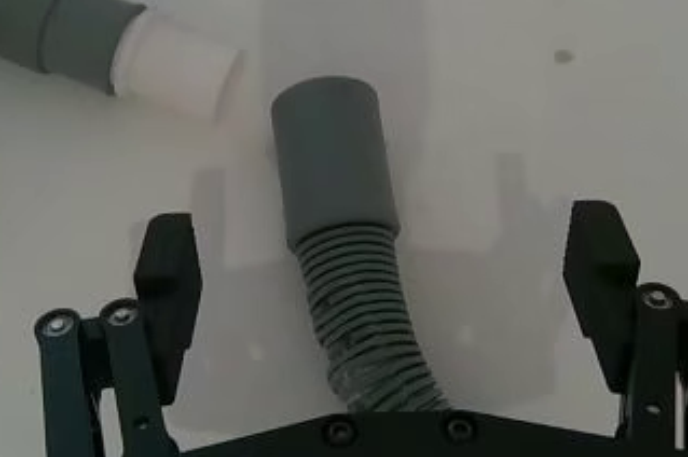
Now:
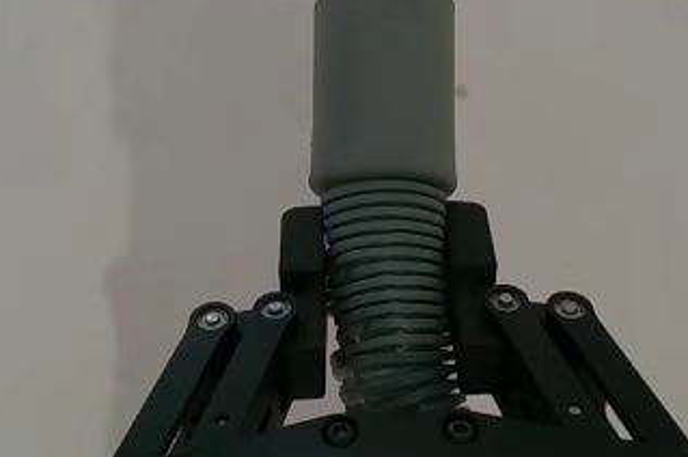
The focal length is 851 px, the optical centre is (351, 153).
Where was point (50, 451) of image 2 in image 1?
out of view
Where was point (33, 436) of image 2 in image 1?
out of view
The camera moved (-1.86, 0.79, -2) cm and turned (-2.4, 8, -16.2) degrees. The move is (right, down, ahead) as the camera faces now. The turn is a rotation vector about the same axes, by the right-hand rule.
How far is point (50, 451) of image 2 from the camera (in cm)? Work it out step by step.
Match in image 1: out of view, so can't triangulate
Depth ~ 18.8 cm
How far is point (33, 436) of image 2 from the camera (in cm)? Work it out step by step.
Match in image 1: out of view, so can't triangulate
Depth ~ 18.9 cm
